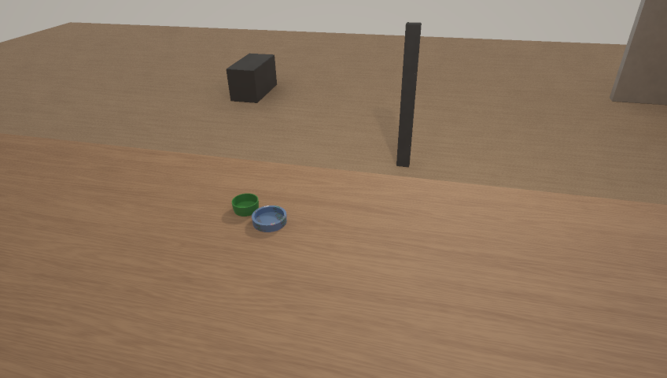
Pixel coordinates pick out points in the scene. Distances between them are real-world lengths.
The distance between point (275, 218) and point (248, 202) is 6.4 cm.
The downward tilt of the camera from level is 32°.
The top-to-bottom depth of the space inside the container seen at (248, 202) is 1.3 cm.
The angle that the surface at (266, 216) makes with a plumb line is 88°.
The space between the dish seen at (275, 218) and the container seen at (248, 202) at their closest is 0.7 cm.
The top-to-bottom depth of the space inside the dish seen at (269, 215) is 1.0 cm.
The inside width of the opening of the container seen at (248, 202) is 3.8 cm.
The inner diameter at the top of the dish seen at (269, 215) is 4.4 cm.
